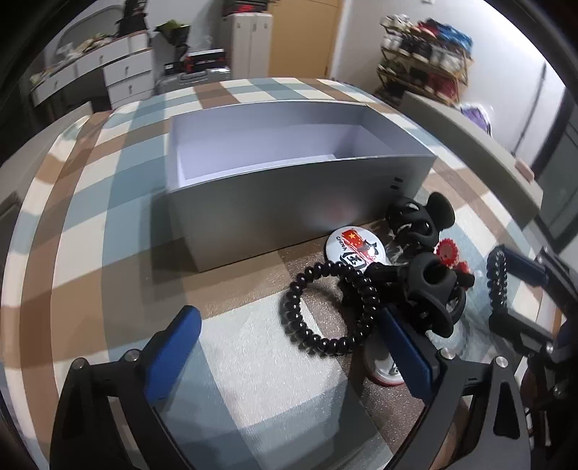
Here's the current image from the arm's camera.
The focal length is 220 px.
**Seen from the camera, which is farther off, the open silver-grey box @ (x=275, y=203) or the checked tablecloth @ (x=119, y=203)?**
checked tablecloth

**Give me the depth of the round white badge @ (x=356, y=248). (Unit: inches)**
5.8

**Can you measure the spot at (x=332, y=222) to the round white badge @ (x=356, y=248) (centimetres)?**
2.4

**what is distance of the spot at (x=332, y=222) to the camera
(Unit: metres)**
0.152

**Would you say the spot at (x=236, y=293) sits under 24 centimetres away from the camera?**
yep

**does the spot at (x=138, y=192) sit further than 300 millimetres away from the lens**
nope

